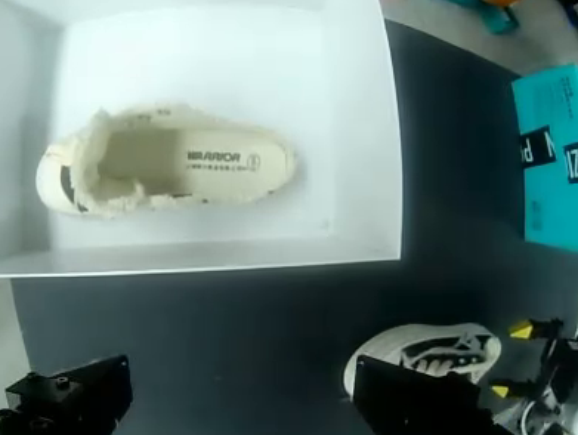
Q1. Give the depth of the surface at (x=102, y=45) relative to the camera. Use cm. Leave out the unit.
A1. 28.7

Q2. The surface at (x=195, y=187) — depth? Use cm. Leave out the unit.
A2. 28.3

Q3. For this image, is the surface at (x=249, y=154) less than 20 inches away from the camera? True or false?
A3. True

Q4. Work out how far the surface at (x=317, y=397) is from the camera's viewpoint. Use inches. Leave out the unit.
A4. 13.7

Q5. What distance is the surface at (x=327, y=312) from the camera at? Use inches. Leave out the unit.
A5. 14.1

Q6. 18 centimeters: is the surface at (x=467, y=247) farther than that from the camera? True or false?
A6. True

